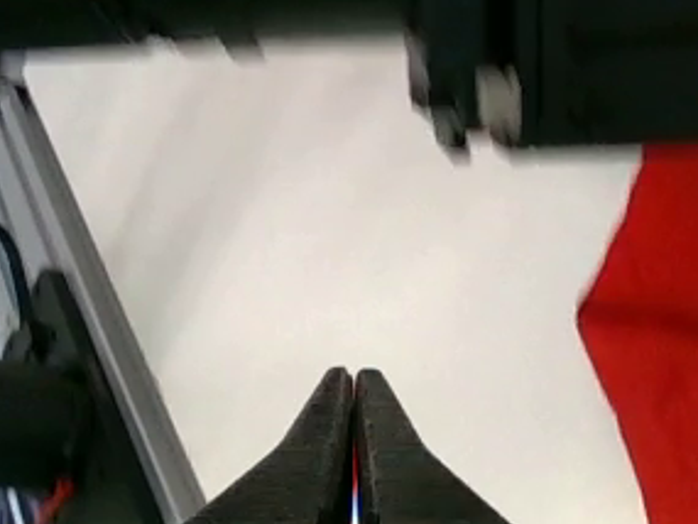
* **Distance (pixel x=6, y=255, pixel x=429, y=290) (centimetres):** 37.7
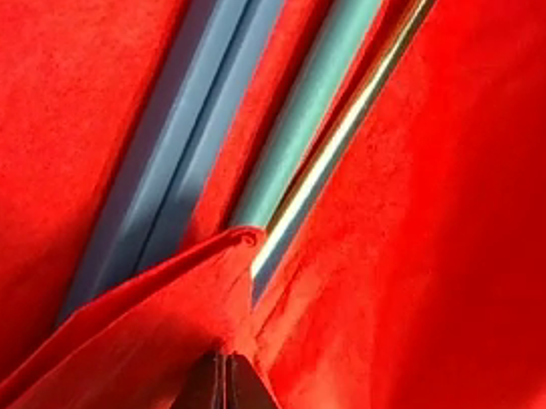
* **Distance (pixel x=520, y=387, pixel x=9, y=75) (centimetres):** 11.3
